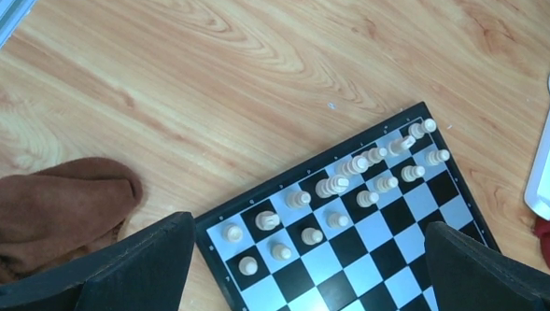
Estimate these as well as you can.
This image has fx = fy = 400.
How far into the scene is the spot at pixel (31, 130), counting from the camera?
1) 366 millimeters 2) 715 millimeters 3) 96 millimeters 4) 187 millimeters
1) 366 millimeters
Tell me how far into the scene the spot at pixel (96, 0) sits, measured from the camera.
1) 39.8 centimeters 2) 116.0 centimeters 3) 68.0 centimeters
1) 39.8 centimeters
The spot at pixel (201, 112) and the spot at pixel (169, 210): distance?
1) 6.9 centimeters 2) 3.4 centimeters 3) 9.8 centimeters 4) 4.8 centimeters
3) 9.8 centimeters
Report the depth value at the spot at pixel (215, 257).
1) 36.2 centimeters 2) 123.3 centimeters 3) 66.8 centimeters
1) 36.2 centimeters
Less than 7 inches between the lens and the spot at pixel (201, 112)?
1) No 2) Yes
1) No
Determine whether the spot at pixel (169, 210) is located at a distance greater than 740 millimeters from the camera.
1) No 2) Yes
1) No
